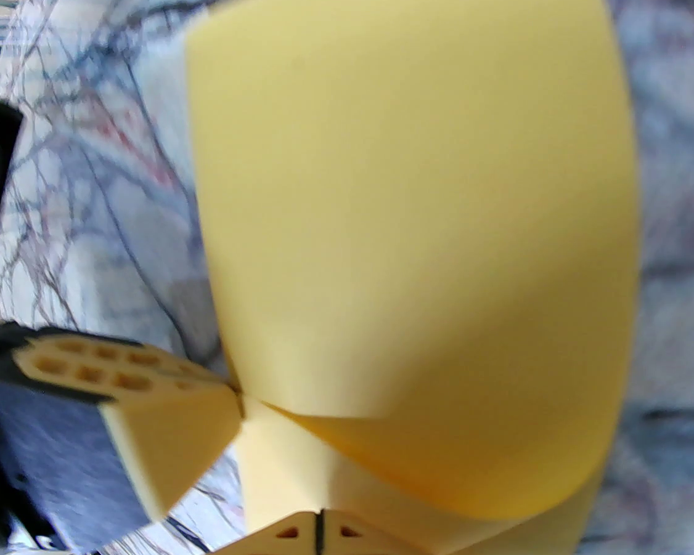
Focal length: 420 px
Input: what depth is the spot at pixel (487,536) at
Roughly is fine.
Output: It's 0.07 m away.
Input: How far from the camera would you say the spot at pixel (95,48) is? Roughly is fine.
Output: Close to 0.14 m.
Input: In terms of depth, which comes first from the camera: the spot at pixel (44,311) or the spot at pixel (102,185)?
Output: The spot at pixel (102,185).
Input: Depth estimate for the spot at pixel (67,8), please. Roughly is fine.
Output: It's roughly 0.16 m from the lens.
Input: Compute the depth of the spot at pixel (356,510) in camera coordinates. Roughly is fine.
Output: Its depth is about 0.09 m.
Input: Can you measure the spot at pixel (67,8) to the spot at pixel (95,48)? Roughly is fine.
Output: The distance is about 0.09 m.
